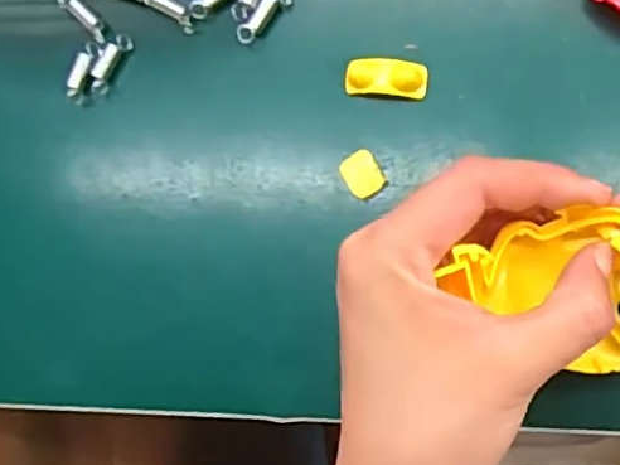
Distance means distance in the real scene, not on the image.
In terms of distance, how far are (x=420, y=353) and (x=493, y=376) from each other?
0.02 meters

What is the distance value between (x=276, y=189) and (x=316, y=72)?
0.05 meters

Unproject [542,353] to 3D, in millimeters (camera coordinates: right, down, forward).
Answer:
(64, 33, 199)

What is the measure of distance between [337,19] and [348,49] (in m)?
0.01

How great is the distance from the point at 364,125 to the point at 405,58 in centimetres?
3.2

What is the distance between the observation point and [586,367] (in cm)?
23.3

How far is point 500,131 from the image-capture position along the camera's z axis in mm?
296

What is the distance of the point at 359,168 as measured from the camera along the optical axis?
1.009 ft

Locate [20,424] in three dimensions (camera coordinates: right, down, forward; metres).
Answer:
(-0.158, 0.109, 0.458)

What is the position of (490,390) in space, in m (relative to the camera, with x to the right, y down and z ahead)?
(0.050, 0.043, 0.199)

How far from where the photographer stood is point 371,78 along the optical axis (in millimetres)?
306

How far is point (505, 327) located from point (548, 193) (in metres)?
0.04

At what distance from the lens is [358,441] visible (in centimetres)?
22.0

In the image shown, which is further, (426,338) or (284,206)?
(284,206)

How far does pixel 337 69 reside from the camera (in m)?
0.32

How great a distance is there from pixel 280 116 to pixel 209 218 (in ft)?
0.17

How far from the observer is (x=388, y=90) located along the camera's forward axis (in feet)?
1.00

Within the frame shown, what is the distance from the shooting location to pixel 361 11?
0.32 m

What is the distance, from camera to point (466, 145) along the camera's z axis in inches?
11.71
